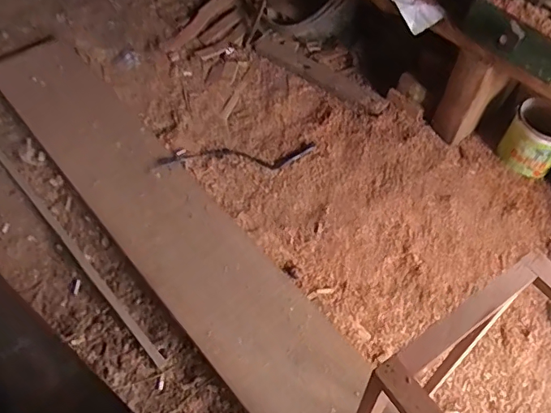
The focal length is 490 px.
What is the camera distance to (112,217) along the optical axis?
4.739 feet

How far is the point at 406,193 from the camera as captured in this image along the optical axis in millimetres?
1429

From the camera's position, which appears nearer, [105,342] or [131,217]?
[105,342]

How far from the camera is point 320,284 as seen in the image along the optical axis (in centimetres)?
127.9

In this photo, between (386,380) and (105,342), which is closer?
(386,380)

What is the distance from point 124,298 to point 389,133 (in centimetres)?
92.4

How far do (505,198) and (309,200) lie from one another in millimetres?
578

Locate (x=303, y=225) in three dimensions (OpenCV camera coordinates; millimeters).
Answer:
(81, 55, 1410)

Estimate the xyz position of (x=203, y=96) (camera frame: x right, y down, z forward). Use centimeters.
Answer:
(-25.3, -38.7, 182.7)

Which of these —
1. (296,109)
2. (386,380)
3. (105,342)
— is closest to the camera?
(386,380)

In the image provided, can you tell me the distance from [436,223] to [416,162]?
215 millimetres

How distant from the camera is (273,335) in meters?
1.149

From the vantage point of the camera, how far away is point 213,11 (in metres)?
2.151

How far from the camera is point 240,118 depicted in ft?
5.669

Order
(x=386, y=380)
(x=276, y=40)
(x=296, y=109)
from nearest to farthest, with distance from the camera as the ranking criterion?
(x=386, y=380) < (x=296, y=109) < (x=276, y=40)

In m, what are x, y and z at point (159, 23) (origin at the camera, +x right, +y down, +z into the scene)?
(-0.491, -0.780, 2.233)

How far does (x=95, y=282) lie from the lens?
4.442ft

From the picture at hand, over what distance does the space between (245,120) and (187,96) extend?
262 millimetres

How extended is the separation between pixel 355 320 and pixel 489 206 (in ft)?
1.770

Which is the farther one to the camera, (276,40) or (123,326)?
(276,40)

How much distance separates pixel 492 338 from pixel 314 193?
2.080 ft

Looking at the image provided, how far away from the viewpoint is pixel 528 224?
4.469 ft

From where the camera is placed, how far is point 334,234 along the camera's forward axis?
1372 mm
